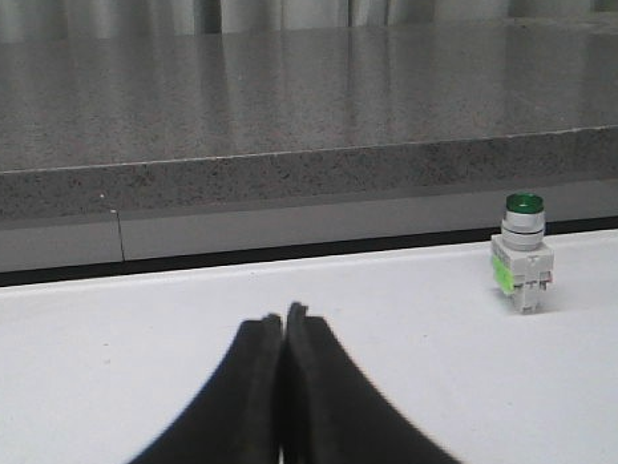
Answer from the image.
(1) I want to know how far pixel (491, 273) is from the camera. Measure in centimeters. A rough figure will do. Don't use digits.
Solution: fifty-three centimetres
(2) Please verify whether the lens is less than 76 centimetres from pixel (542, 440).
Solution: yes
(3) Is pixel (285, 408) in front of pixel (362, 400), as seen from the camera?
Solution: no
